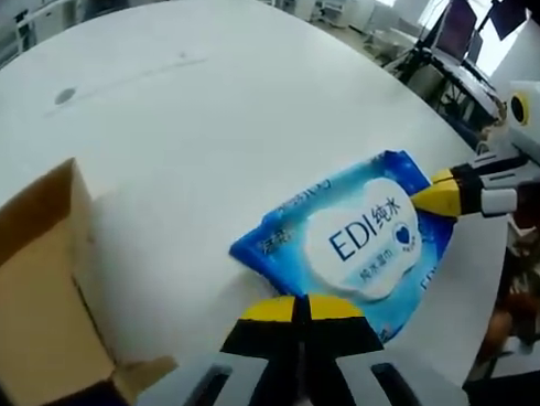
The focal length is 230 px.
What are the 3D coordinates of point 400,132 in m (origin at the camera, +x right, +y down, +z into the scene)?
(0.211, -0.114, 0.324)

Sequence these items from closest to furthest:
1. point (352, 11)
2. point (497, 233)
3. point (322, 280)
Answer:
1. point (322, 280)
2. point (497, 233)
3. point (352, 11)

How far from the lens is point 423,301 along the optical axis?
176mm

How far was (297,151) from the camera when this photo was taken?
0.806 feet

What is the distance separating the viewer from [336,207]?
0.475ft

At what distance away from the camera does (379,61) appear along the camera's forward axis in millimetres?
1810

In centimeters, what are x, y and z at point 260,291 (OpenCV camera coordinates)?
(-0.8, 6.5, 16.3)

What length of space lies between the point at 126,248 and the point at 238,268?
9.2 cm

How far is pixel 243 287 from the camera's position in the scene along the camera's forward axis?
0.531 ft

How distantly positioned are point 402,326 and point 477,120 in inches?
72.94

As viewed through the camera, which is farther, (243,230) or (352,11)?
(352,11)

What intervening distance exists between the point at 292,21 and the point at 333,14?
4075 millimetres

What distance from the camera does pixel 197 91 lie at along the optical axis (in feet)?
0.891

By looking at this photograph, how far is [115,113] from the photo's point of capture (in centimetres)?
22.5

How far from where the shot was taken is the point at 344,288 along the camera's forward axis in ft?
0.399

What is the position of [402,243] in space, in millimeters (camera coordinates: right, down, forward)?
(94, 30, 146)

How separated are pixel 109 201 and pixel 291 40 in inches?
20.04

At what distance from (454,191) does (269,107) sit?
231 mm

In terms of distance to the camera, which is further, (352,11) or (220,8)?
(352,11)

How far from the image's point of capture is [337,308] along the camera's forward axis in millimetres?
94

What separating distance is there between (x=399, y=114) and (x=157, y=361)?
48.6 centimetres

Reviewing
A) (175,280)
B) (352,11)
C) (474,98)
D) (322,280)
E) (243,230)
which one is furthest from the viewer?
(352,11)

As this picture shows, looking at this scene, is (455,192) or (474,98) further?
(474,98)
